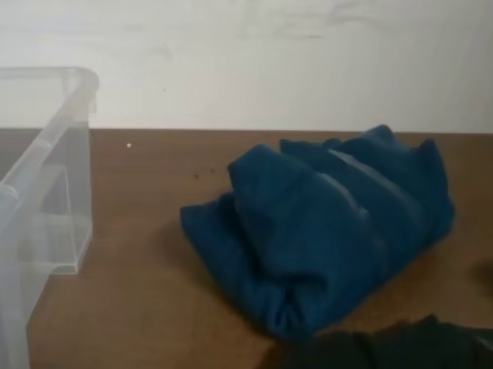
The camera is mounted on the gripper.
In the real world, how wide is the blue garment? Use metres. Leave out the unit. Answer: 0.114
